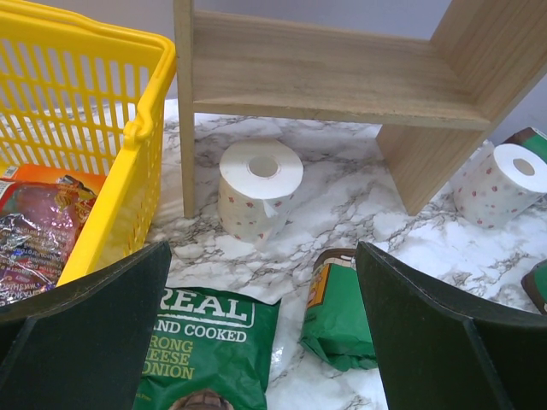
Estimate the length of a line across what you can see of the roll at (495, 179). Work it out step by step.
Real size ≈ 10.7 cm
Edge pixels: (481, 162), (522, 211)
Size in the image = √((522 - 481)² + (211 - 162)²) = 64 px
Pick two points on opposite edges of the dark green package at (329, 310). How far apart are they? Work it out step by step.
Real size ≈ 13.5 cm
Edge pixels: (319, 257), (342, 370)
Size in the image = √((342 - 319)² + (370 - 257)²) = 115 px
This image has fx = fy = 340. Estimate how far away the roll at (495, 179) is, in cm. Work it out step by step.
Depth = focal length · real size / size in the image = 340 · 10.7 / 64 = 56.8 cm
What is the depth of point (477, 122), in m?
0.422
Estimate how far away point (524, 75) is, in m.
0.384
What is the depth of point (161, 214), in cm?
50.4
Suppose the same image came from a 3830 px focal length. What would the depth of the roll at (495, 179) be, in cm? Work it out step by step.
Depth = focal length · real size / size in the image = 3830 · 10.7 / 64 = 640.3 cm
